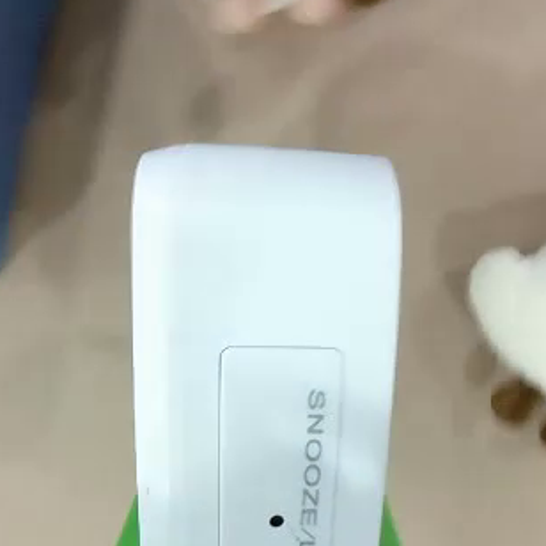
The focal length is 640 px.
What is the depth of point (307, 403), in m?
0.11
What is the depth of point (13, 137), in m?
0.25
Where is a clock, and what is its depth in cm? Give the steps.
Pixel: (265, 460)
Endpoints: (137, 444), (387, 444)
Apparent span = 387 - 137 = 250 px
True span ≈ 4.4 cm
Depth = focal length · true span / apparent span = 640 · 4.4 / 250 = 11.3 cm
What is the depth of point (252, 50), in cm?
24.7
